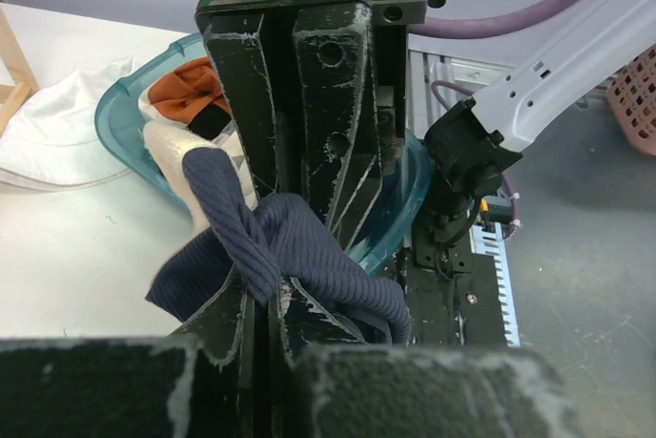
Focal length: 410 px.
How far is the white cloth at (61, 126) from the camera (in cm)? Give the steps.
Real size ≈ 13.6 cm
Edge pixels: (51, 86), (77, 187)
Size in pixels = √((77 − 51)² + (187 − 86)²) = 104 px
Depth = focal length × real size ÷ size in pixels = 410 × 13.6 ÷ 104 = 53.6 cm
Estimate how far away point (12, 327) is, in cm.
41.9
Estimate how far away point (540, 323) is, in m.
0.46
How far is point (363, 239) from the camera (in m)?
0.46
